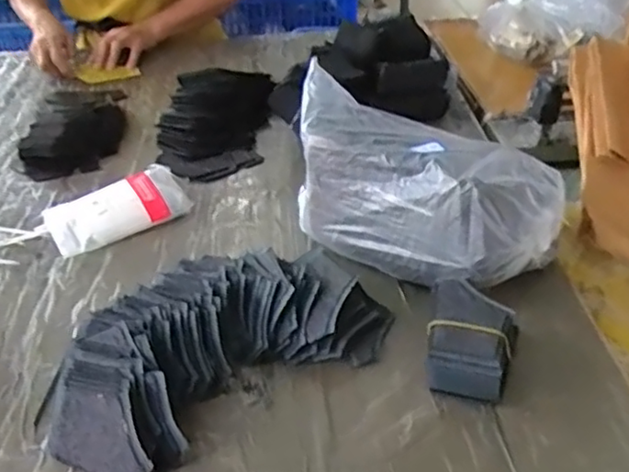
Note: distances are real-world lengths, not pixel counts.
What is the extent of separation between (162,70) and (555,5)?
2.276 ft

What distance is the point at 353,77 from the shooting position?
3.211ft

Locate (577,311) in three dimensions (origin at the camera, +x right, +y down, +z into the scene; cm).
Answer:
(27.0, 7.8, 65.0)

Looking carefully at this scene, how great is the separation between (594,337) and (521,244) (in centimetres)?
11.5

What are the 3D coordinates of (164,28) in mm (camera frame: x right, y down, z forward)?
(-284, -392, 1196)

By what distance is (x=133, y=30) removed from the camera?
1162mm

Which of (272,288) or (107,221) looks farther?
(107,221)

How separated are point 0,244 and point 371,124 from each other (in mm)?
478

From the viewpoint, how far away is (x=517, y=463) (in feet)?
1.738

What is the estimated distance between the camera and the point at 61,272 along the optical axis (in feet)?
2.447

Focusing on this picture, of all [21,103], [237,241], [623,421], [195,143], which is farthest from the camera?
[21,103]

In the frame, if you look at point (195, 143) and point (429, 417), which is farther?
point (195, 143)

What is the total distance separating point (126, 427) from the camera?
52.3cm

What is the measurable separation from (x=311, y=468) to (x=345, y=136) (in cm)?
34.4

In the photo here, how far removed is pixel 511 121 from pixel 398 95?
17.7 centimetres

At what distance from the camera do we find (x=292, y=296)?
631 mm

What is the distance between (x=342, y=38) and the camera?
40.69 inches

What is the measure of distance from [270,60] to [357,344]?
0.690 meters

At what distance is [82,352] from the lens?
0.577 metres

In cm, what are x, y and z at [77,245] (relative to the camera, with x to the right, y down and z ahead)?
(-29.1, 1.2, 77.5)

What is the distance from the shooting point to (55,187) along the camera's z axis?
2.905ft

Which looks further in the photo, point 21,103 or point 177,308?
point 21,103

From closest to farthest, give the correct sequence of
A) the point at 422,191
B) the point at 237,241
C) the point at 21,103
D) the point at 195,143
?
the point at 422,191 < the point at 237,241 < the point at 195,143 < the point at 21,103
